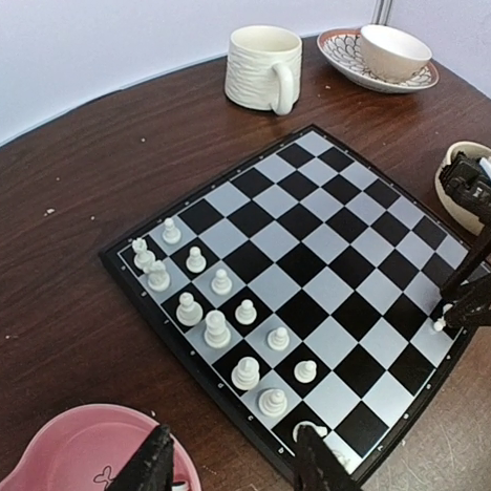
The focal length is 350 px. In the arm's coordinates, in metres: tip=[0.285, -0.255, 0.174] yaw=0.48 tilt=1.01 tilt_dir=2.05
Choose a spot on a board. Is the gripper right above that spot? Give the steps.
Board: at (341, 261)
Where the gripper would land: (233, 456)
Gap right in the picture ~ 0.092 m
Gap up in the picture ~ 0.154 m
Picture right, in the arm's axes = (cos(yaw), sin(yaw)) = (cos(0.48), sin(0.48)) = (0.887, 0.462)
Picture up, in the arm's axes = (-sin(yaw), cos(yaw)) = (-0.462, 0.887)
Move = gap right * picture right + gap up * picture up = 0.092 * (0.887, 0.462) + 0.154 * (-0.462, 0.887) = (0.010, 0.179) m
New position = tip + move = (0.285, -0.255) + (0.010, 0.179) = (0.295, -0.076) m
Length of the move = sqrt(0.010**2 + 0.179**2) = 0.179 m
Lined up (within 0.02 m)? 0.179 >= 0.02, so no
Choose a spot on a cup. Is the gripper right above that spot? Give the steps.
Cup: at (264, 60)
Where the gripper would land: (233, 456)
Gap right in the picture ~ 0.035 m
Gap up in the picture ~ 0.387 m
Picture right, in the arm's axes = (cos(yaw), sin(yaw)) = (cos(0.48), sin(0.48)) = (0.887, 0.462)
Picture up, in the arm's axes = (-sin(yaw), cos(yaw)) = (-0.462, 0.887)
Move = gap right * picture right + gap up * picture up = 0.035 * (0.887, 0.462) + 0.387 * (-0.462, 0.887) = (-0.148, 0.359) m
New position = tip + move = (0.285, -0.255) + (-0.148, 0.359) = (0.137, 0.104) m
Length of the move = sqrt((-0.148)**2 + 0.359**2) = 0.388 m
Lined up (within 0.02 m)? 0.388 >= 0.02, so no
